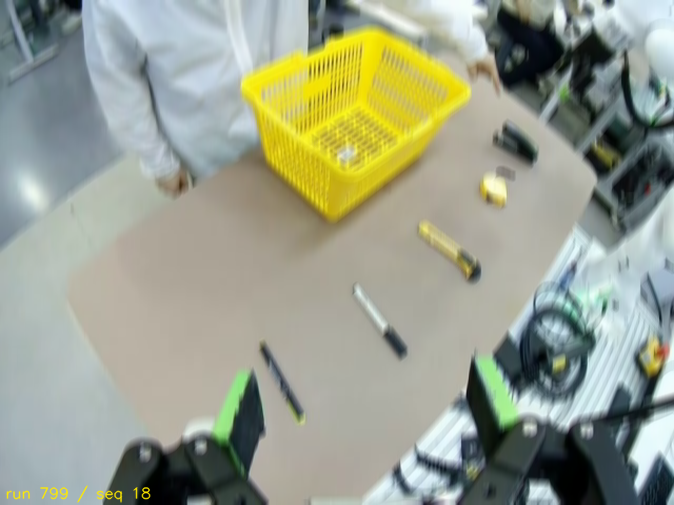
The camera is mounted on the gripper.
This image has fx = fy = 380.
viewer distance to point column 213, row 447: 9.5 cm
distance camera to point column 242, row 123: 70.6 cm
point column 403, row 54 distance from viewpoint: 68.4 cm
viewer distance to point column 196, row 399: 52.3 cm
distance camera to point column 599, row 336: 85.5 cm
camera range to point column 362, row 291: 64.1 cm
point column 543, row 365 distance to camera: 75.9 cm
